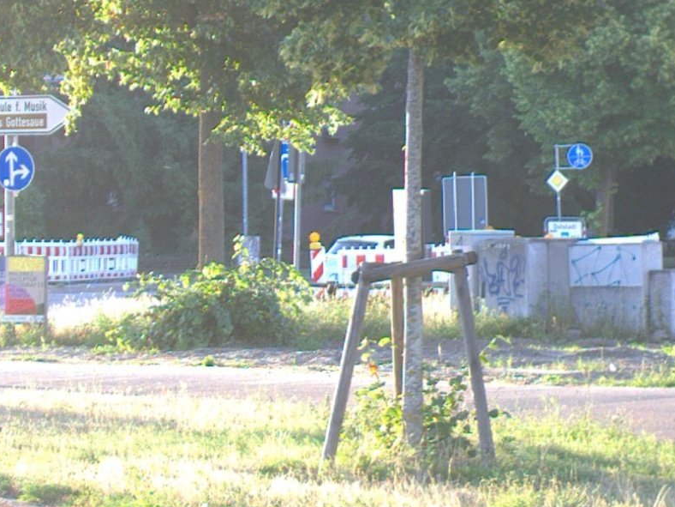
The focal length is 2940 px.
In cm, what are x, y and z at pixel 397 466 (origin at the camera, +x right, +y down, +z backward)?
(33, 117, -1633)

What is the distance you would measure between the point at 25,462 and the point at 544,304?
1757 centimetres

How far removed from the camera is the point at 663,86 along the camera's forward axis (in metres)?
71.2

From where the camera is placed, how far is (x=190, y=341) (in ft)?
116

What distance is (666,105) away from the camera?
7222 centimetres

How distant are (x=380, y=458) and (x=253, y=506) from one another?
3157 mm

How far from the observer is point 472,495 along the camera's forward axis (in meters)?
16.0

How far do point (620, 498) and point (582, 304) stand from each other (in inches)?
775

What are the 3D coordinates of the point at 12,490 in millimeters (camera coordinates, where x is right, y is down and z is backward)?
(-1837, 1328, -16535)

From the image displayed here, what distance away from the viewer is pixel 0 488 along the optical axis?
54.5 feet

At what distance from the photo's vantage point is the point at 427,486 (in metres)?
16.0

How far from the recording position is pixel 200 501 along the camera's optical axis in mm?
15512

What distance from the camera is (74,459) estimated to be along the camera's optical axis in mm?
18573

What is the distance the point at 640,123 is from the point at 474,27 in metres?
57.5

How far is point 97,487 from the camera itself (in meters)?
16.6

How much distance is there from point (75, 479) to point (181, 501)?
1.69 meters

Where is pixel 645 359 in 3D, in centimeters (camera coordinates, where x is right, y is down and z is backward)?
(328, 112, -3141)
